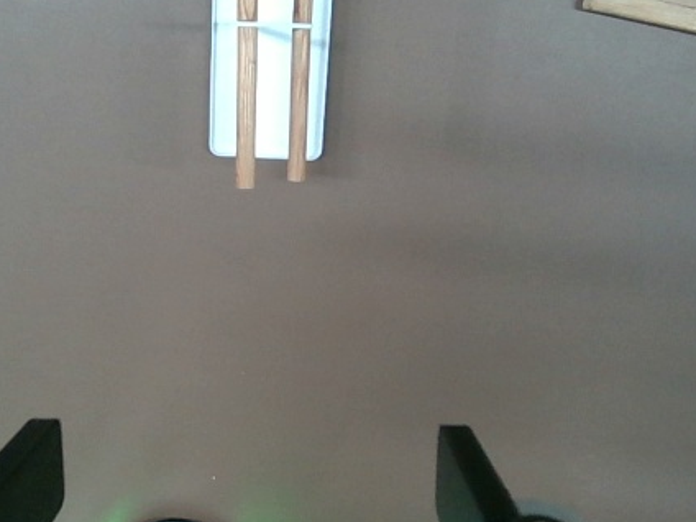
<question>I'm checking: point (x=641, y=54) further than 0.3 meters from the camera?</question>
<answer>yep</answer>
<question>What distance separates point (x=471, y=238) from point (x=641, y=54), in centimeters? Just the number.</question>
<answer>23.0</answer>
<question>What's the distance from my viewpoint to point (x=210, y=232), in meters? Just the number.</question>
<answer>0.620</answer>
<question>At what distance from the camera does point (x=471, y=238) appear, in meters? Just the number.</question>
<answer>0.651</answer>
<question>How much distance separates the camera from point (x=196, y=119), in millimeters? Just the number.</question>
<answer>580</answer>
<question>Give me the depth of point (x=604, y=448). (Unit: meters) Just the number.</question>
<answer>0.756</answer>
